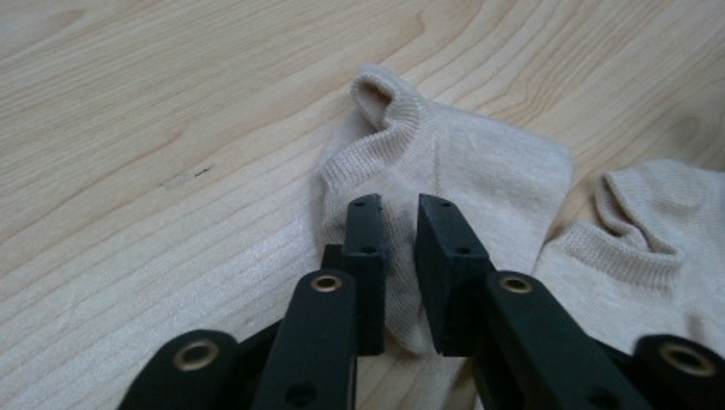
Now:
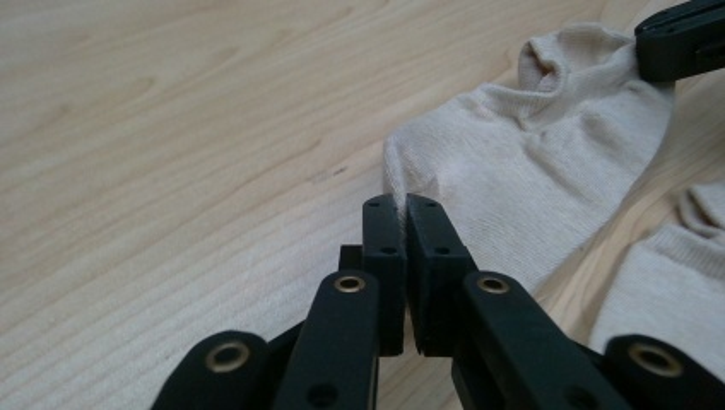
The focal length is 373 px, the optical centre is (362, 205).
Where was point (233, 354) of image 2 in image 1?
on the gripper
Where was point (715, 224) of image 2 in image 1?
[629, 218]
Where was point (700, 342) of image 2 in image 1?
hidden
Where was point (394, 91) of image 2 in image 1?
[281, 65]
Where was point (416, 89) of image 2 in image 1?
[309, 62]
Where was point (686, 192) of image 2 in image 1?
[602, 178]
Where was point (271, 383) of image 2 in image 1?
on the gripper
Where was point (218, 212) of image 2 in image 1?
[33, 236]
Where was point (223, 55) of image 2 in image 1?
[62, 20]
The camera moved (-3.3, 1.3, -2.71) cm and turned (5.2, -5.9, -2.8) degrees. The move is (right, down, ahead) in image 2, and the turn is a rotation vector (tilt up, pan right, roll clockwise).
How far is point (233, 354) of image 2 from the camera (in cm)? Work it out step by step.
In image 1: it moves with the camera, so can't triangulate
Estimated depth ≈ 5.9 cm
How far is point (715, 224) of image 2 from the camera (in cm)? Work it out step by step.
In image 1: (629, 218)
Lens distortion: small
With the camera's turn undone = (629, 218) rotated by (-5.2, 5.9, 2.8) degrees = (693, 270)
Disparity in y = 270 - 224 = 46 px
Pixels from centre = 270 - 205 = 65 px
Depth = (focal length · move down - pixels from centre · move ahead) / disparity = (373 · 1.3 - 65 · (-2.71)) / 46 = (484.9 - (-176.15)) / 46 = 661.05 / 46 = 14.4 cm
